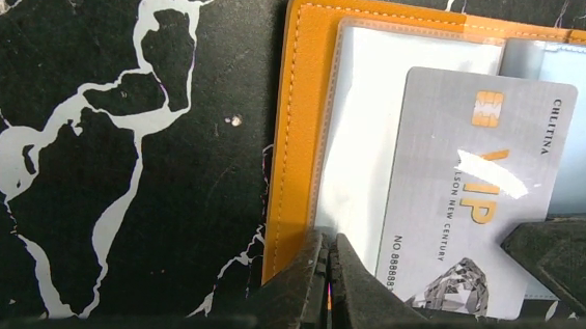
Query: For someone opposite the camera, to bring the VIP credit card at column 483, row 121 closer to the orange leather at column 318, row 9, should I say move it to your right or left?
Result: right
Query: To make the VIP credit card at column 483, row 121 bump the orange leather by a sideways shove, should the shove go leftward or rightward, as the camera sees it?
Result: leftward
